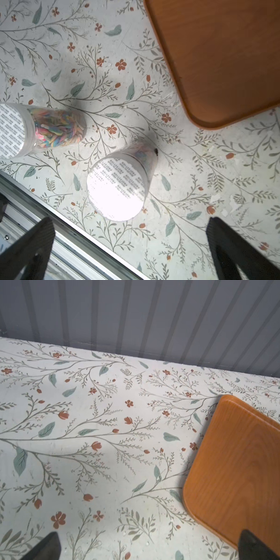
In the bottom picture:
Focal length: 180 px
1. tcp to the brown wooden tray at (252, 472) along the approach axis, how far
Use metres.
about 0.204 metres
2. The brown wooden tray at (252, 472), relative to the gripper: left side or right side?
right
